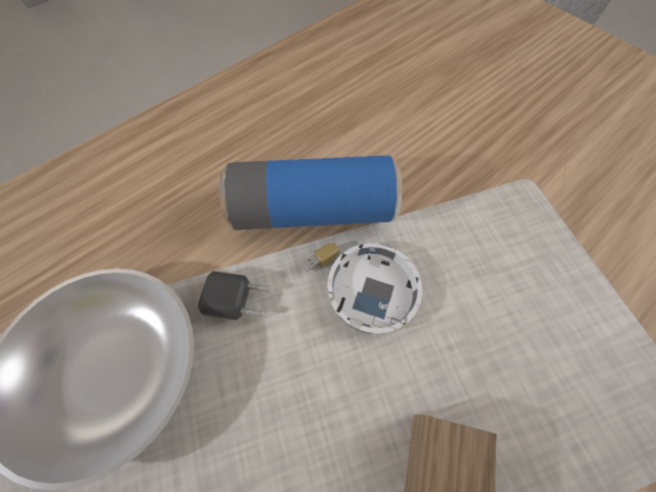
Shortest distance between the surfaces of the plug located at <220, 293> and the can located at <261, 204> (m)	0.03
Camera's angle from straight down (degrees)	26
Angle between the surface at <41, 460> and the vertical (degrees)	41
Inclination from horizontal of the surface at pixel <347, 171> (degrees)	3
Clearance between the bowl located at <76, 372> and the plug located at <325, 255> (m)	0.09
